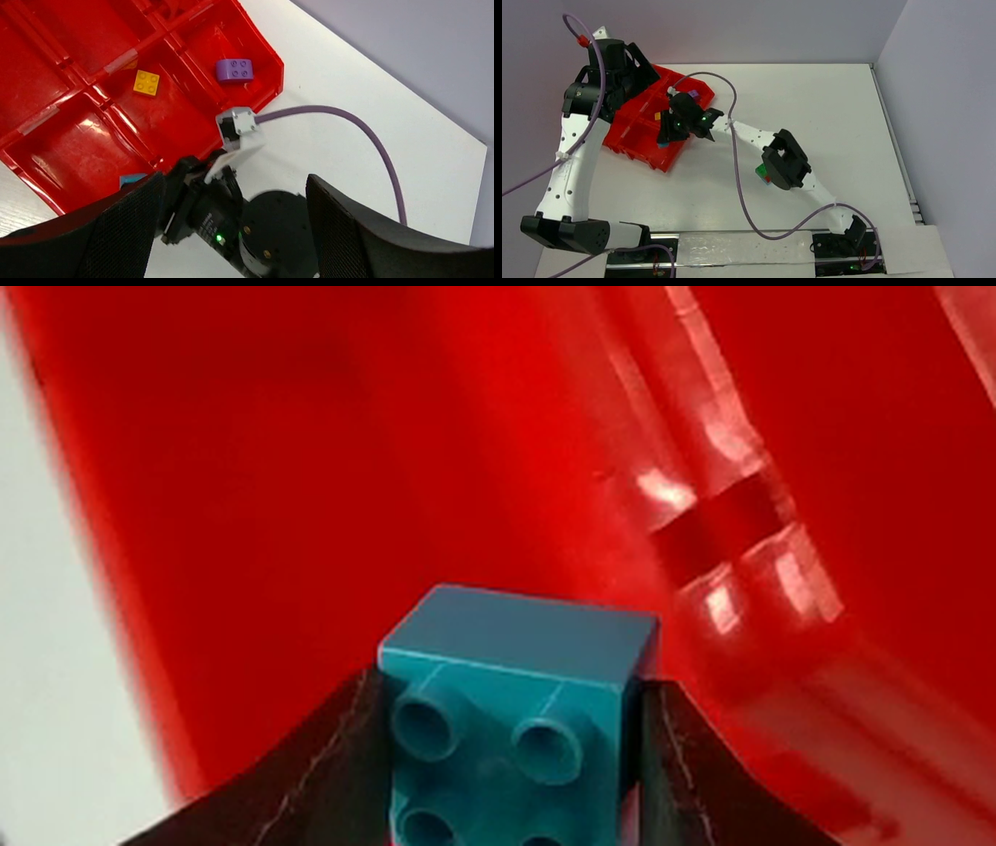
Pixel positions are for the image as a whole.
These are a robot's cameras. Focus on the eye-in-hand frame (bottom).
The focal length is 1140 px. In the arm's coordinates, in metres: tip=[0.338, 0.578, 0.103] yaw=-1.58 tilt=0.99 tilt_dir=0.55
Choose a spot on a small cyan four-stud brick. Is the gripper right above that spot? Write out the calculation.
Small cyan four-stud brick: at (515, 768)
Where the gripper would land: (515, 701)
Gap right in the image ≈ 0.007 m
Gap up in the image ≈ -0.006 m
Image right, in the arm's axes = (cos(yaw), sin(yaw)) = (cos(-1.58), sin(-1.58)) = (-0.009, -1.000)
Image up, in the arm's axes = (-sin(yaw), cos(yaw)) = (1.000, -0.009)
Move = gap right × image right + gap up × image up = 0.007 × (-0.009, -1.000) + (-0.006) × (1.000, -0.009) = (-0.006, -0.007) m
Goal = tip + move = (0.338, 0.578) + (-0.006, -0.007) = (0.332, 0.571) m
Distance to move = √((-0.006)² + (-0.007)²) = 0.009 m
Lined up (within 0.02 m)? 0.009 < 0.02, so yes
